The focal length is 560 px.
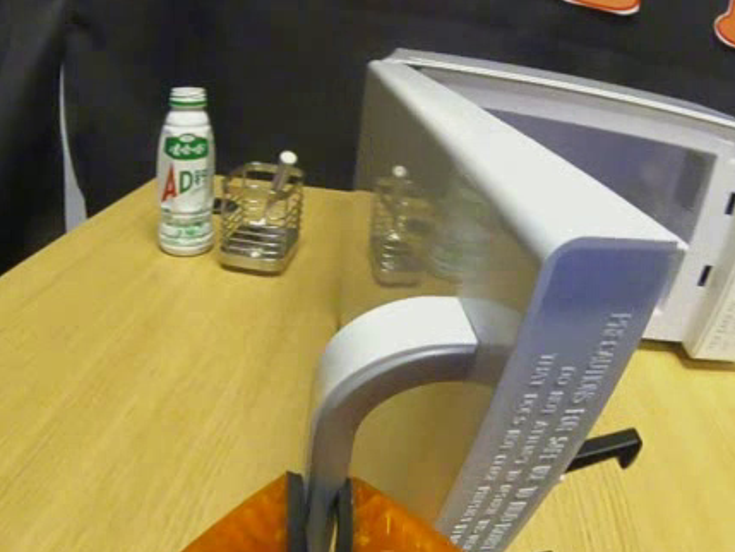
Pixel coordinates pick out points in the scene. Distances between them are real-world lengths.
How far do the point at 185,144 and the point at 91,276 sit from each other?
0.176m

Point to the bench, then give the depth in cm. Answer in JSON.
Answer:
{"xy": [93, 402], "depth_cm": 33.8}

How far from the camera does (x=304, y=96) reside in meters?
0.846

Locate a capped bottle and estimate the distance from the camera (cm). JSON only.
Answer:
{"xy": [185, 174], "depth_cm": 51.4}

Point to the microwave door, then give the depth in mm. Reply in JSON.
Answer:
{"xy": [554, 299], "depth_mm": 105}

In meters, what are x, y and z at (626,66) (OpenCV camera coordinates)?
(0.415, -0.369, 0.759)

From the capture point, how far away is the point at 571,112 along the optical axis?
1.273 ft

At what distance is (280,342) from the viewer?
451 millimetres

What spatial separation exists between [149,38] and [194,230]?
51.5 centimetres

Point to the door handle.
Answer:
(382, 352)

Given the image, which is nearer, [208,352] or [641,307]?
[641,307]

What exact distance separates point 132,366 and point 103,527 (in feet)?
0.549

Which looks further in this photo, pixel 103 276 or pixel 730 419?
pixel 103 276

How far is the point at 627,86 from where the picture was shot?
2.538 ft

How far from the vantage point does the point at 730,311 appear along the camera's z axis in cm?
44.1

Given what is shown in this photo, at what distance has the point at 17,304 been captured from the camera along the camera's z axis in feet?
1.424

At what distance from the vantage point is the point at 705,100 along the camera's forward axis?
764 mm

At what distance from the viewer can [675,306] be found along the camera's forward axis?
0.479 metres

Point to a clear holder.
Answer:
(261, 222)

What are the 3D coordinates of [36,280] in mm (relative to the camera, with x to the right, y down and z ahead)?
(-320, 8, 479)

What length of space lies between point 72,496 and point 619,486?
0.334 metres

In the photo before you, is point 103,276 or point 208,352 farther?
point 103,276
